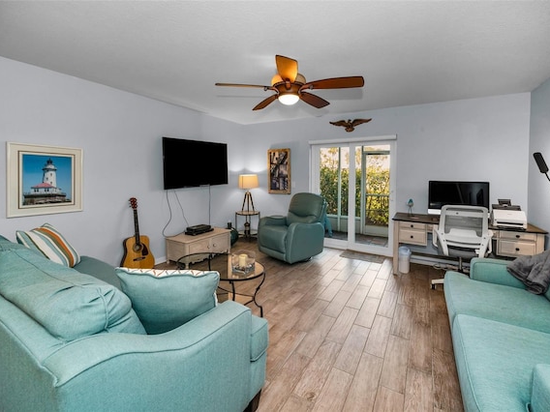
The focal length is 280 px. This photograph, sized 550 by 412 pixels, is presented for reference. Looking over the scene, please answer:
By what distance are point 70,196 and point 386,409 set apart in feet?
11.7

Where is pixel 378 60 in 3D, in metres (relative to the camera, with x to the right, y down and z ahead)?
(0.98, -1.38, 2.68)

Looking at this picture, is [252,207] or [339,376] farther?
[252,207]

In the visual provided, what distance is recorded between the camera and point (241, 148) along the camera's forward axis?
594 cm

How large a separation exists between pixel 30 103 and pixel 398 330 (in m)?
4.12

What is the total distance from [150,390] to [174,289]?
396 mm

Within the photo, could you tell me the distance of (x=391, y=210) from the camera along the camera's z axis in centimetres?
462

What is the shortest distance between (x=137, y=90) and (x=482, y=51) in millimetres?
3760

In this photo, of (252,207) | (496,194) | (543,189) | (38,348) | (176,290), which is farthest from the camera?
(252,207)

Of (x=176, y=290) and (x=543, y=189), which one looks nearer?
(x=176, y=290)

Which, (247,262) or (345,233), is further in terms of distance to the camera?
(345,233)

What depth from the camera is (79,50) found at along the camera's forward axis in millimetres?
2505

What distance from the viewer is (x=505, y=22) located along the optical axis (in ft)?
6.64

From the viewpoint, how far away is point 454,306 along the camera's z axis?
1.89 m

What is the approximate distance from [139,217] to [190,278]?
3.05 metres

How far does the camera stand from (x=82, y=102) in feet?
10.7

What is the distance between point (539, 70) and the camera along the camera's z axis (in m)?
2.87

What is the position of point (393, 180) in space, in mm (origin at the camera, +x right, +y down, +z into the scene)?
(1915, -414, 4562)

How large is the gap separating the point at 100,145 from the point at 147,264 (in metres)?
1.63

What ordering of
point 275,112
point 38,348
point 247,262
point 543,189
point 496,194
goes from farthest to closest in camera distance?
point 275,112 > point 496,194 > point 543,189 > point 247,262 > point 38,348

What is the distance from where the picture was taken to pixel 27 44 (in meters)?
2.39

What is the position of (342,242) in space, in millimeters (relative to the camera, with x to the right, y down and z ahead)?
(1222, 658, 5124)

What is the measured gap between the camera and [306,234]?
165 inches
